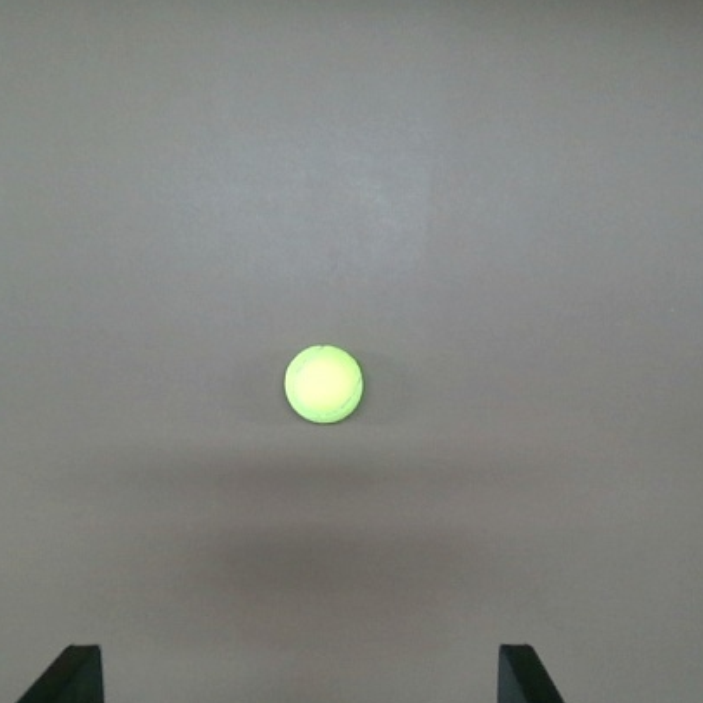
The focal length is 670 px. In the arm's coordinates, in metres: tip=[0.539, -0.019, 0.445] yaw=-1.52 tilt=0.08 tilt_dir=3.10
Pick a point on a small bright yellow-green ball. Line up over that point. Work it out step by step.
Small bright yellow-green ball: at (322, 383)
Spot straight below the gripper: (335, 396)
Offset right in the image ≈ -0.009 m
Offset up in the image ≈ 0.010 m
Image right, in the arm's axes = (cos(yaw), sin(yaw)) = (cos(-1.52), sin(-1.52)) = (0.051, -0.999)
Image up, in the arm's axes = (-sin(yaw), cos(yaw)) = (0.999, 0.051)
Move = offset right · image right + offset up · image up = -0.009 · (0.051, -0.999) + 0.010 · (0.999, 0.051) = (0.010, 0.010) m
New position = tip + move = (0.539, -0.019) + (0.010, 0.010) = (0.549, -0.009) m
Length of the move = √(0.010² + 0.010²) = 0.014 m
Lined up already (within 0.02 m)? 0.014 < 0.02, so yes
